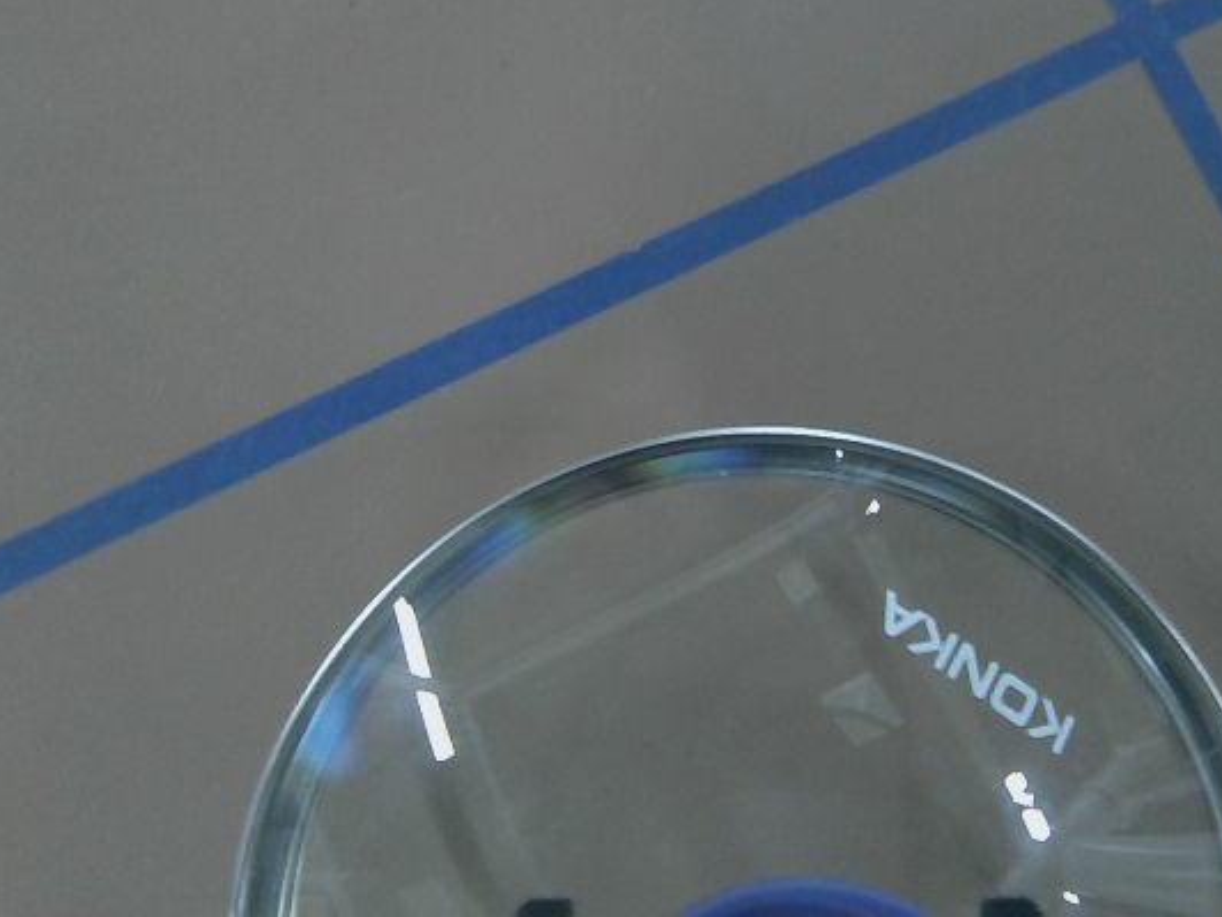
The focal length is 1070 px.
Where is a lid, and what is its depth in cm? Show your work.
Location: (731, 674)
Edge pixels: (318, 673), (1204, 673)
Apparent size = 1204 - 318 = 886 px
Physical size: about 16.7 cm
Distance from the camera = focal length * physical size / apparent size = 1070 * 16.7 / 886 = 20.2 cm
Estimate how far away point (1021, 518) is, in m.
0.21
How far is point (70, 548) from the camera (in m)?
0.23
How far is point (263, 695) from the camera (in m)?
0.23
